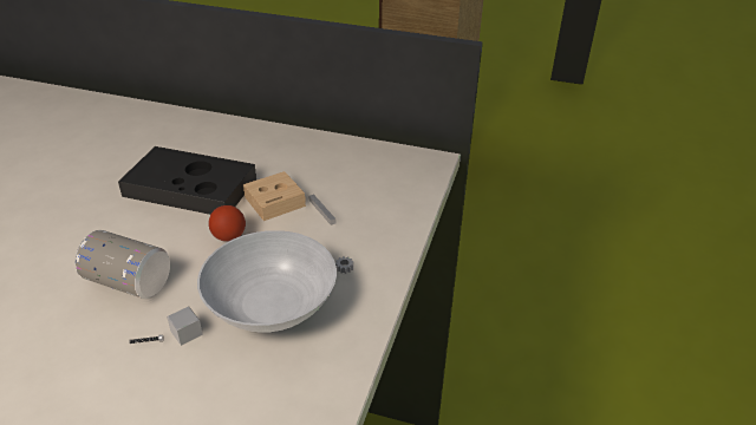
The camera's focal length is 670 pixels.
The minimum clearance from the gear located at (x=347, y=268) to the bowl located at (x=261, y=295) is 3.9 cm.
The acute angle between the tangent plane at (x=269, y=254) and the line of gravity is 38 degrees.
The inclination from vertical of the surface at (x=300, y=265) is 43 degrees.
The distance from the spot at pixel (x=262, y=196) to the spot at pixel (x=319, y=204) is 9.4 cm.
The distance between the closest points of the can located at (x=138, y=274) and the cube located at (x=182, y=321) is 6.3 cm.
